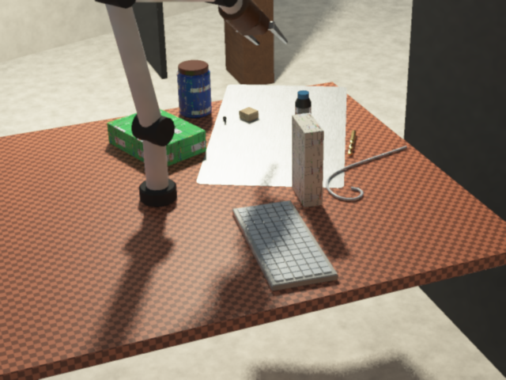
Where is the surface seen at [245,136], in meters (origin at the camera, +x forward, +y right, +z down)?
(2.332, -0.019, -0.133)

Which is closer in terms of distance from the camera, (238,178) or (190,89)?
(238,178)

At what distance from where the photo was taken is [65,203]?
2.048m

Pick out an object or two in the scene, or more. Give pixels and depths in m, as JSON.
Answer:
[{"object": "keyboard", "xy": [284, 245], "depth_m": 1.850}, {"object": "block", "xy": [248, 114], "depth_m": 2.399}]

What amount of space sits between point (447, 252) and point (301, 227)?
0.295 m

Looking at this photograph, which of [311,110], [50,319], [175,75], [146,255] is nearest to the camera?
[50,319]

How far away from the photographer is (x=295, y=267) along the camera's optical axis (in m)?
1.777

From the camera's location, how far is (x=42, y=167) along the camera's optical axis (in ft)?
7.233

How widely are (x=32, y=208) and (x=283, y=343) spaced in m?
0.955

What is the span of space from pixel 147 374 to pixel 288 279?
0.970 metres

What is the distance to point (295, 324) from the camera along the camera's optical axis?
9.085ft

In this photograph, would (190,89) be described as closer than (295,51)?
Yes

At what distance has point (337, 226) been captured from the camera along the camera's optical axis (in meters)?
1.943

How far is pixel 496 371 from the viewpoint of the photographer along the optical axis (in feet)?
8.409

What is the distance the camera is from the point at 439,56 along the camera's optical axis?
2547mm

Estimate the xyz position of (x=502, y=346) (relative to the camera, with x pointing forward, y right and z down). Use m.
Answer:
(2.523, 0.674, 0.422)

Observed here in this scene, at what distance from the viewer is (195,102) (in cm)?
240.7

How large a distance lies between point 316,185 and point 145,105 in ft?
1.315
